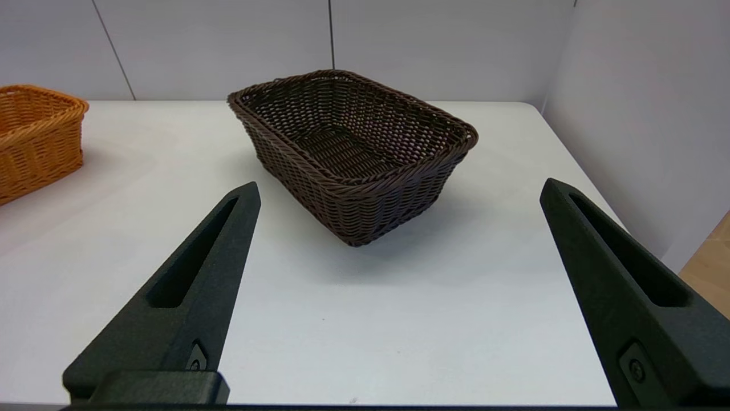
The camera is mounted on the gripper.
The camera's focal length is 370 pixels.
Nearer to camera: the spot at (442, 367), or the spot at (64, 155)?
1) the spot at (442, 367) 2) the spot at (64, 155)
1
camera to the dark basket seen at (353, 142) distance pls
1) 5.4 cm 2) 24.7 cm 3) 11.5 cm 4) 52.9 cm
4
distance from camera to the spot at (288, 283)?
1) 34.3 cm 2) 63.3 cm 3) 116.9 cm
1
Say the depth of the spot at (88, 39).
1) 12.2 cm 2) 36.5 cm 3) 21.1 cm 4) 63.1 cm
4
